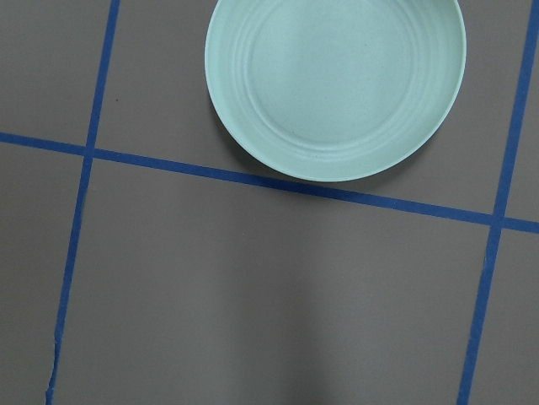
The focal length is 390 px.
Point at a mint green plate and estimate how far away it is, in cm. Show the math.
Location: (337, 85)
Edge pixels: (208, 91), (458, 91)
Size in the image = 458 - 208 = 250 px
Real size ≈ 22.0 cm
Distance = focal length × real size / size in the image = 390 × 22.0 / 250 = 34.3 cm
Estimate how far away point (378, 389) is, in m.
0.372
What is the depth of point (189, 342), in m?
0.396
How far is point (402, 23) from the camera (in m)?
0.358
